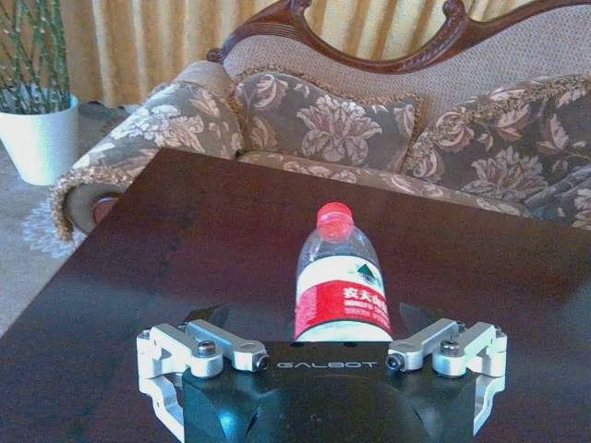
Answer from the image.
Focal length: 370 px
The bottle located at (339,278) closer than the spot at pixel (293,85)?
Yes

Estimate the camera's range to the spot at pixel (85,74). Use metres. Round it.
Roughly 2.08 m

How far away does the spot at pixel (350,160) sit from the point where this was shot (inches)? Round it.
Roughly 54 in

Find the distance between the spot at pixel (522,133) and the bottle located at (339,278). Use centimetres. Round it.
Roughly 135 cm

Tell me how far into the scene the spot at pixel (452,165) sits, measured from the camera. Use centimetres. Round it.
Roughly 133 cm

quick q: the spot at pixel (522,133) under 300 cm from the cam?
Yes

